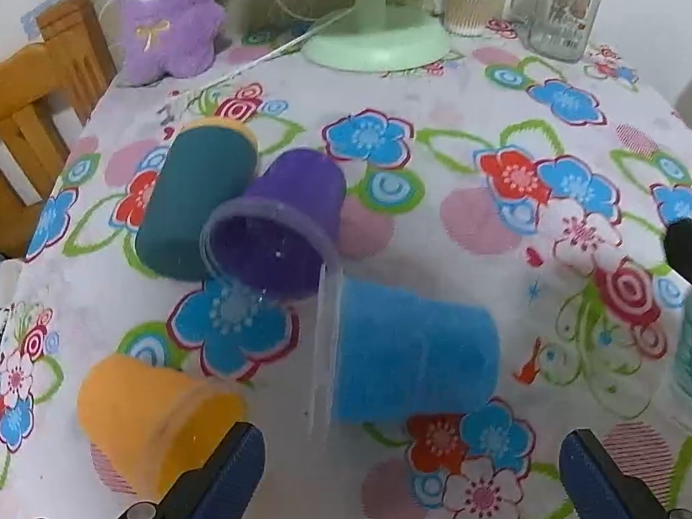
**If the orange cup @ (157, 421) were nudged toward the picture's centre line, which way would it travel, left or right?**
right

**If the photo were rotated 360 degrees, which side would the orange cup @ (157, 421) end up on, left or right?**
left

**If this photo were flipped top-to-bottom, which side of the blue cup @ (410, 354) would the purple plush rabbit @ (172, 15) be on: right or left?**
left

**Which would be the incorrect pick if the instruction was 'take the one on the right in this view', the purple plush rabbit @ (172, 15) or the blue cup @ (410, 354)?**
the purple plush rabbit

**Does the purple plush rabbit @ (172, 15) miss out on being the less distant of it and the orange cup @ (157, 421) from the lens?**
yes

